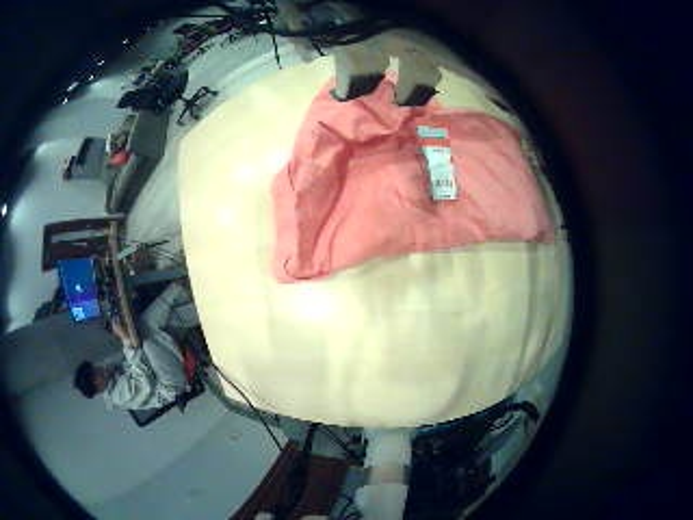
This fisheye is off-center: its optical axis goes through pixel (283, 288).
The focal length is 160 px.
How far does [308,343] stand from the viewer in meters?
0.253

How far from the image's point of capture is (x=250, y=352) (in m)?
0.317

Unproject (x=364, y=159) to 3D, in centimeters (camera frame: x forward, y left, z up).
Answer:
(13.8, -9.1, 14.5)

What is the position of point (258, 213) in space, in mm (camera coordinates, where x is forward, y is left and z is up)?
(246, 40, 121)

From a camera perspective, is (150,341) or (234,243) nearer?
(234,243)

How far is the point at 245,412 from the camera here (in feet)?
5.139

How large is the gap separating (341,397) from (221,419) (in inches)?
80.85

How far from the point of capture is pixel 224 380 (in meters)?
0.389

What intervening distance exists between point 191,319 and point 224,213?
3.209ft

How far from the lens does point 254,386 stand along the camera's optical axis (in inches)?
13.30

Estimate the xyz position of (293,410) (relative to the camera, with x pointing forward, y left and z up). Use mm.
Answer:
(301, -22, -268)

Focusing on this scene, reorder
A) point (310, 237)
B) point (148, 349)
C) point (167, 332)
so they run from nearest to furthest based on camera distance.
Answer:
point (310, 237)
point (148, 349)
point (167, 332)

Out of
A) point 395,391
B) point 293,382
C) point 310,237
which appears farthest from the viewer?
point 293,382

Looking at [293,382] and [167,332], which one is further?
[167,332]

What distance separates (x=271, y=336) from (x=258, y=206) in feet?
0.735

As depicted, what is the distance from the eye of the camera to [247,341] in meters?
0.313

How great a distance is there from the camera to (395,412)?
0.665ft

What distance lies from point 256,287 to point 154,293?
4.767 feet

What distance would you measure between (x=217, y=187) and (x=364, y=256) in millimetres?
296

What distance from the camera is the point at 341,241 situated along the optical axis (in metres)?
0.173

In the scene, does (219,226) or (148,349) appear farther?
(148,349)

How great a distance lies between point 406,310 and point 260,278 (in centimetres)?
22.2

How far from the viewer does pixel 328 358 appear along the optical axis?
242mm
